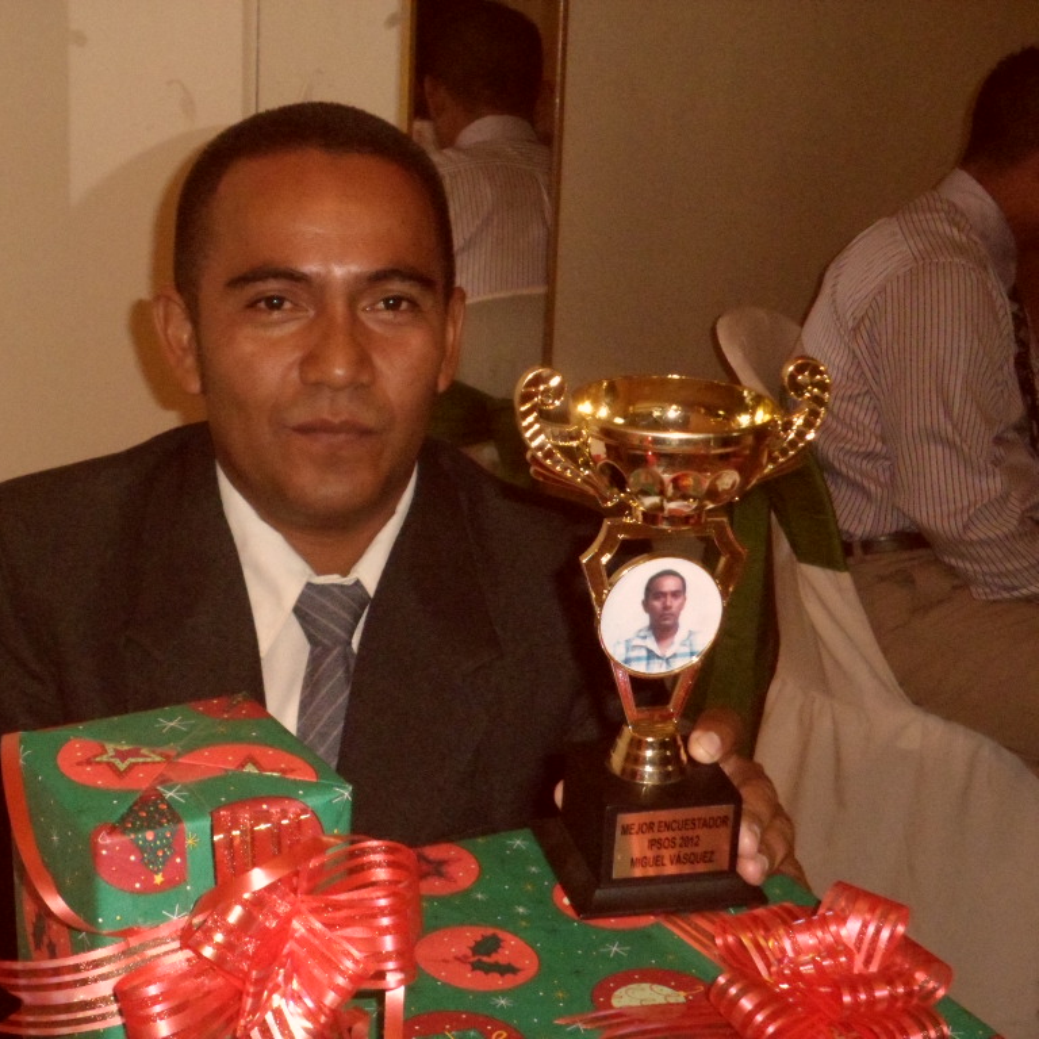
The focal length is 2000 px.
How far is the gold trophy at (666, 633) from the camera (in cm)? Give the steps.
Endpoints: (672, 375), (693, 912)
Real span: about 22.7 cm
Apparent span = sqrt((693 - 672)^2 + (912 - 375)^2) = 537 px
Depth = focal length * real span / apparent span = 2000 * 22.7 / 537 = 84.5 cm
